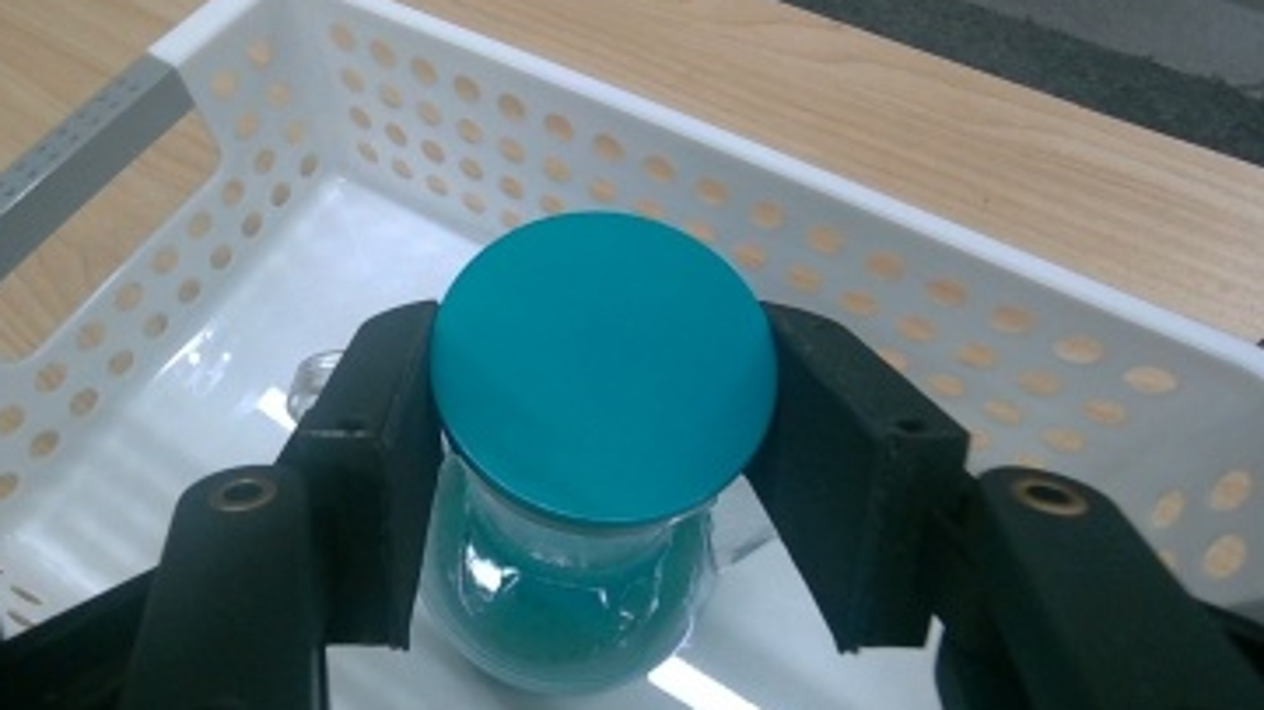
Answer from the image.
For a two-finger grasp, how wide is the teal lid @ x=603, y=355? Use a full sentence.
The estimated width of the teal lid @ x=603, y=355 is 0.039 m.
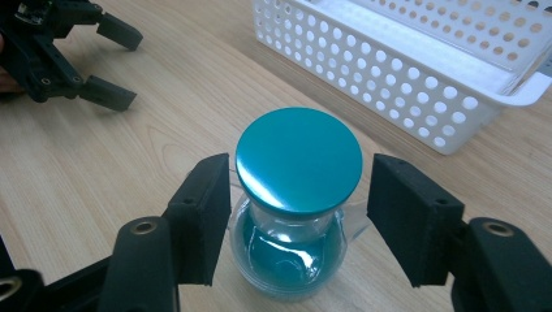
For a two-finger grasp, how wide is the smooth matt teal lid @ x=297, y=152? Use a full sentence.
The estimated width of the smooth matt teal lid @ x=297, y=152 is 0.042 m.
